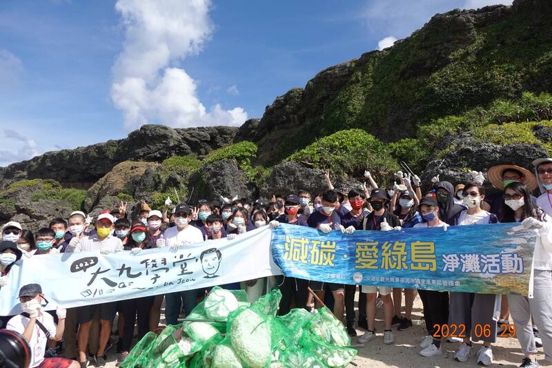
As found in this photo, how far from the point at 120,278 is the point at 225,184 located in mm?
10783

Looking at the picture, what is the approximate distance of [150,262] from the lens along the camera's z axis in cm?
506

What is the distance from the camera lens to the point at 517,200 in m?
4.30

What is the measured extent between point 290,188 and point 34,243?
8.95m

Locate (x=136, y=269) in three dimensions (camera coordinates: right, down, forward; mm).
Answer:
(-1947, 1192, 5012)

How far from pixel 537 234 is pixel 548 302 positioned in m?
0.76

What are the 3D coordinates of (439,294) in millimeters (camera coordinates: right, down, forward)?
(2196, 1486, 4840)

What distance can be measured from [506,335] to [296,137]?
19926mm

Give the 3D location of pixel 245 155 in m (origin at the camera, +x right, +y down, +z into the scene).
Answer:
(-1.45, -1.40, 17.34)

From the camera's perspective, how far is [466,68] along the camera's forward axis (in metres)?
15.6

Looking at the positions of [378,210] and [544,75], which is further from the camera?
[544,75]

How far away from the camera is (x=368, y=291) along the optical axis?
5.07m

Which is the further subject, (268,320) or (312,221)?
(312,221)

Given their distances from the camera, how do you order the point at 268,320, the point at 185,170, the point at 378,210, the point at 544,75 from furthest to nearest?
the point at 185,170 > the point at 544,75 > the point at 378,210 > the point at 268,320

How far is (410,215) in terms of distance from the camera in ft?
19.1

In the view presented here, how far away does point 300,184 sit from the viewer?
13062mm

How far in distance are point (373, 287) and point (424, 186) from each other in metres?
5.81

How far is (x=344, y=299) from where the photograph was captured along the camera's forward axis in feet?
17.8

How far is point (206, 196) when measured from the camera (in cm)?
1623

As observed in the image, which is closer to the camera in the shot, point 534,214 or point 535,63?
point 534,214

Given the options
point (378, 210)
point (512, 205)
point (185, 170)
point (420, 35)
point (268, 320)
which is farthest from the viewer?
point (185, 170)

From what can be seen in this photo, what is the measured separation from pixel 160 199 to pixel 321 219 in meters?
16.5

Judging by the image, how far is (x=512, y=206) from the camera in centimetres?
434
